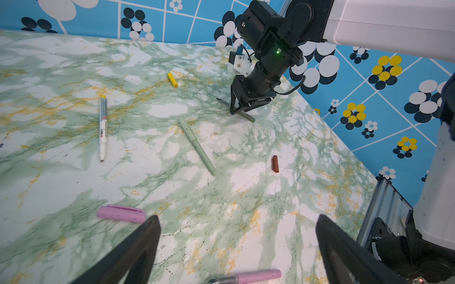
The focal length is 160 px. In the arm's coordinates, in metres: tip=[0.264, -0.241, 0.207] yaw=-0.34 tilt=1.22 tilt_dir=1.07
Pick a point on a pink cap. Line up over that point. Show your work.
Pink cap: at (114, 212)
Going straight down, the gripper lands at: (180, 258)
Gap right in the picture ≈ -0.099 m
Gap up in the picture ≈ 0.043 m
Picture right, in the arm's axes = (cos(yaw), sin(yaw)) = (cos(-0.34), sin(-0.34)) = (0.943, -0.333)
Picture up, in the arm's axes = (-sin(yaw), cos(yaw)) = (0.333, 0.943)
Move = gap right · picture right + gap up · picture up = -0.099 · (0.943, -0.333) + 0.043 · (0.333, 0.943) = (-0.079, 0.074) m
Goal = tip + move = (0.264, -0.241) + (-0.079, 0.074) = (0.185, -0.167) m
Distance to move = √((-0.079)² + 0.074²) = 0.108 m
Lined up before the move (within 0.02 m)? 0.108 ≥ 0.02, so no
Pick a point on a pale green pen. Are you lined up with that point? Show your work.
Pale green pen: at (182, 121)
Going straight down, the gripper lands at: (180, 258)
Gap right in the picture ≈ -0.047 m
Gap up in the picture ≈ 0.219 m
Picture right, in the arm's axes = (cos(yaw), sin(yaw)) = (cos(-0.34), sin(-0.34)) = (0.943, -0.333)
Picture up, in the arm's axes = (-sin(yaw), cos(yaw)) = (0.333, 0.943)
Move = gap right · picture right + gap up · picture up = -0.047 · (0.943, -0.333) + 0.219 · (0.333, 0.943) = (0.029, 0.222) m
Goal = tip + move = (0.264, -0.241) + (0.029, 0.222) = (0.293, -0.019) m
Distance to move = √(0.029² + 0.222²) = 0.224 m
Lined up (within 0.02 m)? 0.224 ≥ 0.02, so no
